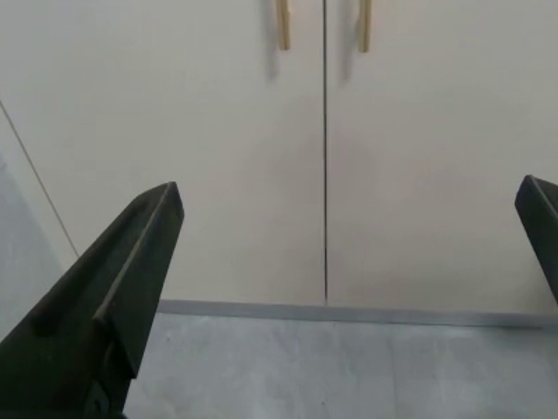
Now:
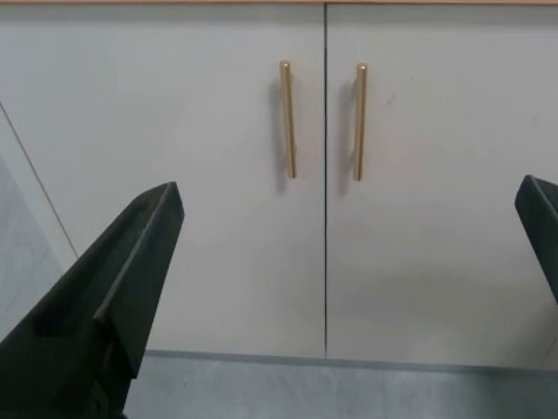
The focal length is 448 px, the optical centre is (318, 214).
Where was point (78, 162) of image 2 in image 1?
[30, 40]
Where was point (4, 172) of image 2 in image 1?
out of view
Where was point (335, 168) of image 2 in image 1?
[337, 42]
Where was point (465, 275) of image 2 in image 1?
[488, 194]
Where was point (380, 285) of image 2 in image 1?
[389, 208]
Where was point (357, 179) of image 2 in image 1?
[363, 54]
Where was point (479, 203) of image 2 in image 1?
[508, 92]
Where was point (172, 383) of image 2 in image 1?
[153, 338]
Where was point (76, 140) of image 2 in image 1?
[25, 7]
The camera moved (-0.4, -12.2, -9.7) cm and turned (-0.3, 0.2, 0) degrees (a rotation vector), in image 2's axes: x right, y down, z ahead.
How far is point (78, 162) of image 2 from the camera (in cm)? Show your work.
Same point in image 1: (30, 40)
Lens distortion: too large to triangulate
Estimated depth: about 56.2 cm
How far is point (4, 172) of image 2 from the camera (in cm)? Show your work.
Same point in image 1: out of view, so can't triangulate
Estimated depth: about 57.1 cm
